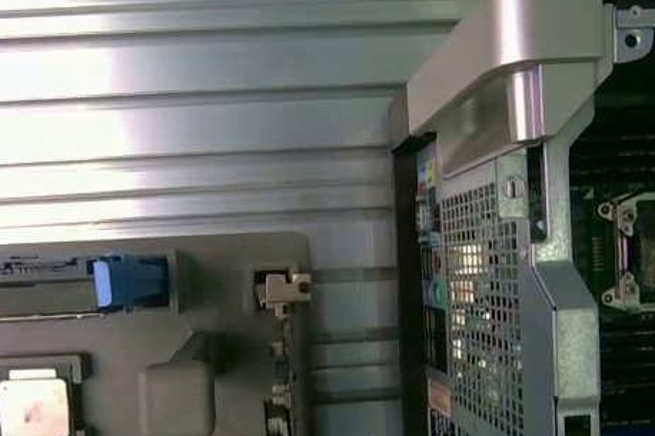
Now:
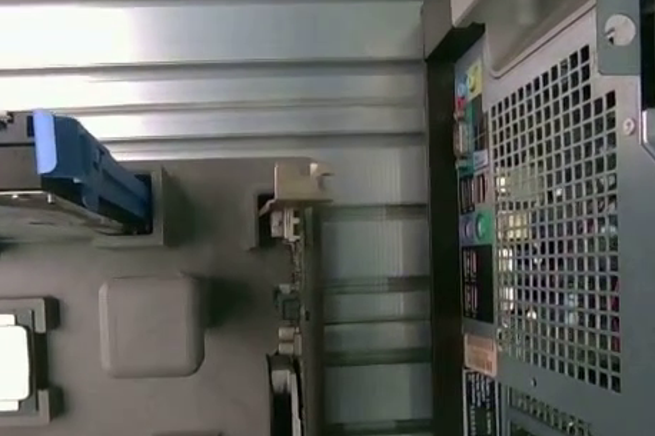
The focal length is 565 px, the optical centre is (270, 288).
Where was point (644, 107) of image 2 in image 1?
[532, 241]
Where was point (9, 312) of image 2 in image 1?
[51, 367]
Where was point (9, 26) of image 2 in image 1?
[44, 126]
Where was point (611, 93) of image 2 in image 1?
[513, 223]
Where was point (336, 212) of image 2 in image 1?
[322, 275]
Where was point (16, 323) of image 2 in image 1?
[57, 376]
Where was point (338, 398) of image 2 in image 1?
[324, 430]
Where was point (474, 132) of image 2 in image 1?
[431, 214]
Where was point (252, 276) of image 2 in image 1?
[251, 331]
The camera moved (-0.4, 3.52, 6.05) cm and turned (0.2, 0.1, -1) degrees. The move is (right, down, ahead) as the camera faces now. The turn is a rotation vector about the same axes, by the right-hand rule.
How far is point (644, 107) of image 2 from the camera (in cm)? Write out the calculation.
Same point in image 1: (532, 241)
Lens distortion: small
With the camera's turn undone = (532, 241) rotated by (-0.2, -0.1, 1) degrees = (531, 248)
Shift in y = 248 - 107 = 141 px
Pixels from centre = 248 - 288 = -40 px
Depth = (focal length * move down - pixels from centre * move ahead) / shift = (565 * 3.52 - (-40) * 6.05) / 141 = (1988.8 - (-242)) / 141 = 2230.8 / 141 = 15.8 cm
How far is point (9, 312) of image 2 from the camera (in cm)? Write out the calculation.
Same point in image 1: (51, 367)
Lens distortion: small
With the camera's turn undone = (51, 367) rotated by (-0.2, -0.1, 1) degrees = (48, 365)
Shift in y = 365 - 312 = 53 px
Pixels from centre = 365 - 288 = 77 px
Depth = (focal length * move down - pixels from centre * move ahead) / shift = (565 * 3.52 - 77 * 6.05) / 53 = (1988.8 - 465.85) / 53 = 1522.95 / 53 = 28.7 cm
